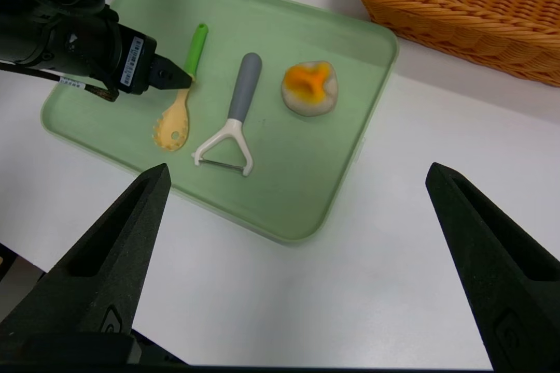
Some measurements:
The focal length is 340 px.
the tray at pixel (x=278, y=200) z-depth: 353 millimetres
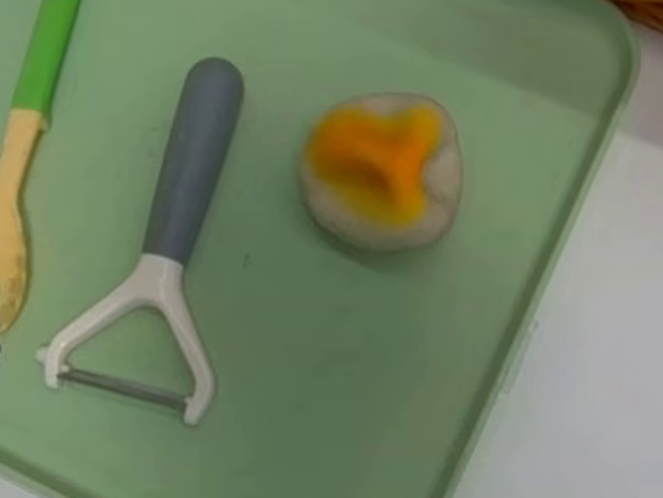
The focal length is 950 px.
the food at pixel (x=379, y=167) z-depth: 330 millimetres
